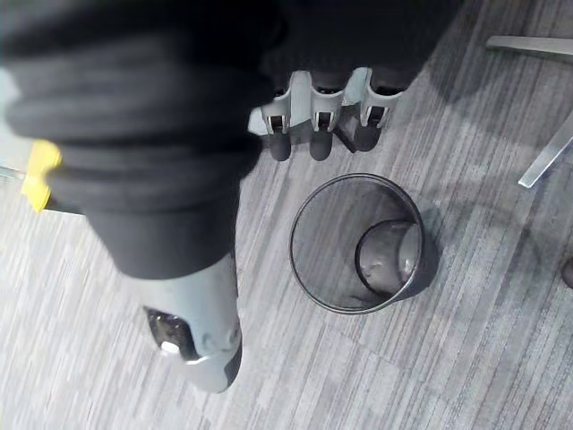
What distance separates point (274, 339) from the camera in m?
0.780

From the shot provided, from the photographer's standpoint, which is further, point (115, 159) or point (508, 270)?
point (508, 270)

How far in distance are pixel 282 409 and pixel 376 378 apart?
0.278 m

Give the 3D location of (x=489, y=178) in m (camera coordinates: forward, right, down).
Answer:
(0.561, 0.434, -0.095)

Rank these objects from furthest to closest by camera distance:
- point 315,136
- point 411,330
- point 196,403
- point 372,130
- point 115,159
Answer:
point 196,403, point 411,330, point 315,136, point 372,130, point 115,159

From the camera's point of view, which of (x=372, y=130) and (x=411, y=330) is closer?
(x=372, y=130)

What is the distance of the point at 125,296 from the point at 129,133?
1.565 metres

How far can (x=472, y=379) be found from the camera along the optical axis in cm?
51.0

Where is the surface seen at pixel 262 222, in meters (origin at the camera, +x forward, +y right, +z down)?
(0.910, -0.057, -0.007)

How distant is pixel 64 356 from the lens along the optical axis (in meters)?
1.679

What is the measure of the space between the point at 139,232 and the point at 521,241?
669mm

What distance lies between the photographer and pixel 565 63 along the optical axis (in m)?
0.515

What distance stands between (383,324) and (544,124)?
0.518 metres

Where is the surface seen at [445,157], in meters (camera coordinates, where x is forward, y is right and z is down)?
(0.617, 0.376, -0.153)

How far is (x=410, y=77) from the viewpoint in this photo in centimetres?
7.2

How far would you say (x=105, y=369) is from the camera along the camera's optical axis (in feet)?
4.381

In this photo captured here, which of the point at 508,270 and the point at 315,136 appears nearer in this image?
the point at 315,136

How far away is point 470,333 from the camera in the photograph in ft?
1.730

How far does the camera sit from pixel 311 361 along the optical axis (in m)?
0.700

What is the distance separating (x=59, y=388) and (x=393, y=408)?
6.556 ft

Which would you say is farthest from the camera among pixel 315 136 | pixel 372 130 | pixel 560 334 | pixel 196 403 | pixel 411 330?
pixel 196 403

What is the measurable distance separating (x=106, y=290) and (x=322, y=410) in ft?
4.523

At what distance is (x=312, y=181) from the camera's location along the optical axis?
81.5 centimetres
